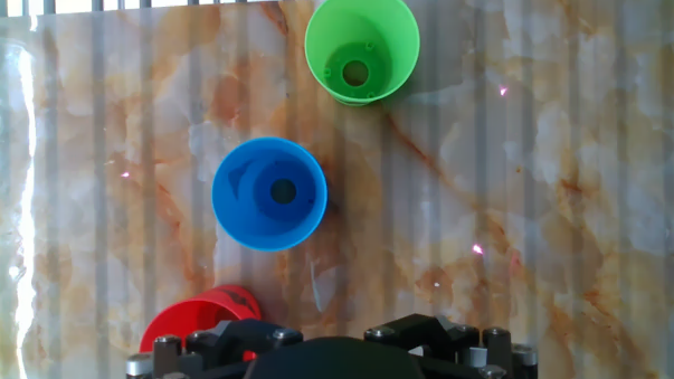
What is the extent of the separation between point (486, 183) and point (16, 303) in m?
0.400

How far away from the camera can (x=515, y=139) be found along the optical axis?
1.375ft

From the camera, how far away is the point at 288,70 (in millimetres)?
418

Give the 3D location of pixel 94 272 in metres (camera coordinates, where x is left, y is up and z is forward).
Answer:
(0.199, -0.068, 0.420)

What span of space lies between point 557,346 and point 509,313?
48 millimetres

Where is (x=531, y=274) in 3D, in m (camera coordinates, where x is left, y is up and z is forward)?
(-0.162, -0.071, 0.421)

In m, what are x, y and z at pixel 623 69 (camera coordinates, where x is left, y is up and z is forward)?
(-0.239, 0.100, 0.418)

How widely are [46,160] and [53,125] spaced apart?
0.095 ft

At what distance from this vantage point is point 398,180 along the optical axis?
0.419 m

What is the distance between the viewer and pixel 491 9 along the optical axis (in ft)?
1.371

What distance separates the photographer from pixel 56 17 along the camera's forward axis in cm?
41.6

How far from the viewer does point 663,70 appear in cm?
41.8

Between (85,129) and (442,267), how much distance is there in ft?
1.035

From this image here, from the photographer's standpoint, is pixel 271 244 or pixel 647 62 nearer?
pixel 271 244

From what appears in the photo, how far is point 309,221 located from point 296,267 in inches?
2.89

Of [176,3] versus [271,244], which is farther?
[176,3]

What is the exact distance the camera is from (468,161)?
41.9cm

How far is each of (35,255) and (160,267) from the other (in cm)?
10.2

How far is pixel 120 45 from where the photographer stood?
1.368ft

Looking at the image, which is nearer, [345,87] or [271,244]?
[271,244]

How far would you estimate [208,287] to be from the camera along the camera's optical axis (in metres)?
0.421
